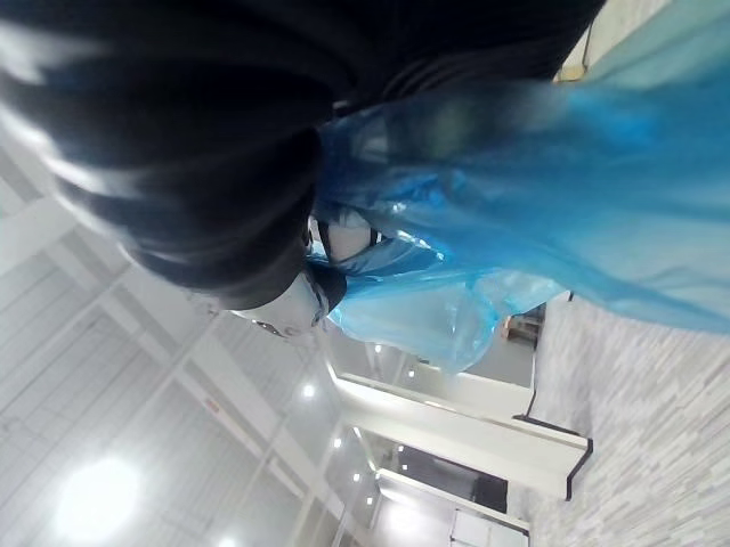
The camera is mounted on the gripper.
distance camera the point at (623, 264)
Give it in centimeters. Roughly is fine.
7 cm

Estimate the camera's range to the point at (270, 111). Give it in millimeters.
44 mm

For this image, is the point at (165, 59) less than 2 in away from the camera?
yep

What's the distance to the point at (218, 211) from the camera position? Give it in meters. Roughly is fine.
0.05 m

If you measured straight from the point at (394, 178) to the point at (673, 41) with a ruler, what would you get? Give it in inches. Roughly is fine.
2 in

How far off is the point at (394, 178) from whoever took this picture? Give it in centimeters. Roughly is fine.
8 cm

